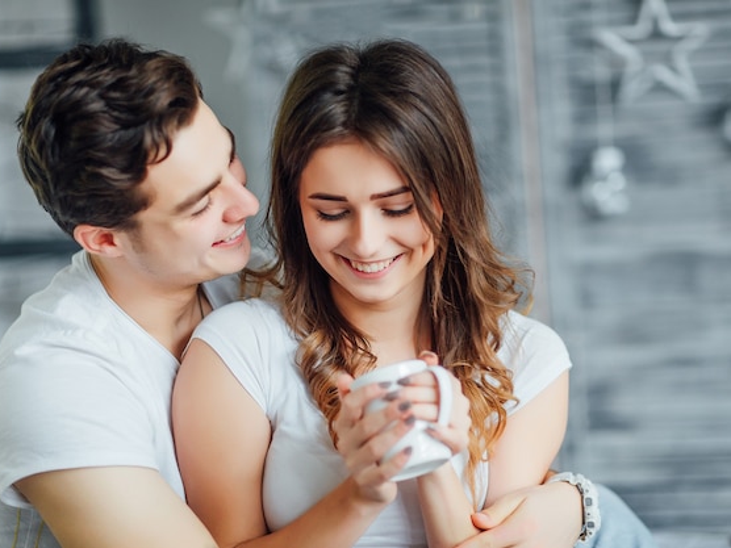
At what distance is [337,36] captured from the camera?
115 inches

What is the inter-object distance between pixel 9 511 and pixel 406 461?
0.72 metres

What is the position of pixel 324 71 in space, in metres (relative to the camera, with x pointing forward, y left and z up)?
(1.46, 0.06, 0.29)

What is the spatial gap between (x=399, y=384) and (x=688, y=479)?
2.10 meters

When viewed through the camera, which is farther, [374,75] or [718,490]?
[718,490]

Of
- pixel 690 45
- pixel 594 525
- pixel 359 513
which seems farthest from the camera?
pixel 690 45

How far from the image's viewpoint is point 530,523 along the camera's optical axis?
1469 mm

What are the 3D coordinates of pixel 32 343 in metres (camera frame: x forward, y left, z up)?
(1.45, 0.47, -0.10)

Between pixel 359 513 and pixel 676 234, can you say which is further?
pixel 676 234

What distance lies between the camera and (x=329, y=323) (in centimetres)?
158

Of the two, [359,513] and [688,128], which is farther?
[688,128]

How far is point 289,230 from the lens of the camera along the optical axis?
1578mm

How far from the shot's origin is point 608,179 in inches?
114

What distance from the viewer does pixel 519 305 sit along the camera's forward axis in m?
3.17

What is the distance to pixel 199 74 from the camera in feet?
10.2

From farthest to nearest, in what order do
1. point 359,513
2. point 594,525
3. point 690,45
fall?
point 690,45 → point 594,525 → point 359,513

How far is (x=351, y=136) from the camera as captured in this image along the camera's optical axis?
1.41m

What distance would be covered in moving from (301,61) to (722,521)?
2094 mm

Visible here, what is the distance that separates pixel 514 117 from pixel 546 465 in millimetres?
1511

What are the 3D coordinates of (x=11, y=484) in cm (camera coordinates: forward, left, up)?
(141, 49, -29)

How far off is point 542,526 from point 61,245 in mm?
1920

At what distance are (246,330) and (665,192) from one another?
1.76 meters

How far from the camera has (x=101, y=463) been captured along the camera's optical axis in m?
1.37
